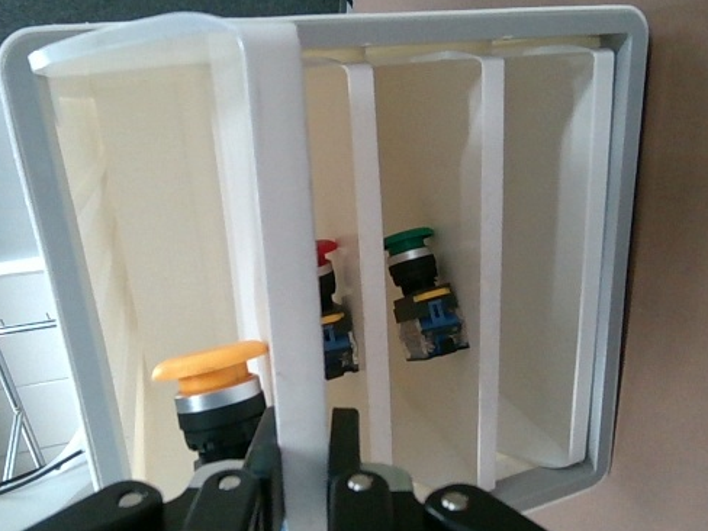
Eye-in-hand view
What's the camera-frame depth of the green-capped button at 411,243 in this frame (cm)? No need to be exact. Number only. 34
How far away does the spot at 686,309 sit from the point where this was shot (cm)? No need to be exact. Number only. 29
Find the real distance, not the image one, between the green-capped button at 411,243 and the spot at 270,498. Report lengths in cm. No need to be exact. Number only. 23
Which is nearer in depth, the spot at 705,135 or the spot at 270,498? spot at 270,498
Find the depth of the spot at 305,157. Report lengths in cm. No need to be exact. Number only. 13
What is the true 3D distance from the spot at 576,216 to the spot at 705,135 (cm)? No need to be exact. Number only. 7
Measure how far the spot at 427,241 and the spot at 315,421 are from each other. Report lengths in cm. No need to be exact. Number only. 23
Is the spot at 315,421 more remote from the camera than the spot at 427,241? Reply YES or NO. NO
